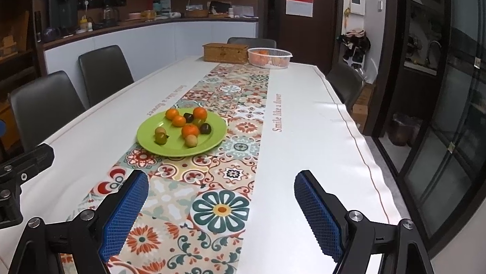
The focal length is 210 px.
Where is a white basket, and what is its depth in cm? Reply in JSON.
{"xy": [261, 57], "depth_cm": 108.9}
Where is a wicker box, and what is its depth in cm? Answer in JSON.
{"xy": [215, 52], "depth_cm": 120.1}
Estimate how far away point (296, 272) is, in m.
0.206
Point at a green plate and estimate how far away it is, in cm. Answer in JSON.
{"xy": [174, 149], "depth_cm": 44.5}
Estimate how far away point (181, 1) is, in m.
2.256
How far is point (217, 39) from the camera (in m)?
2.114
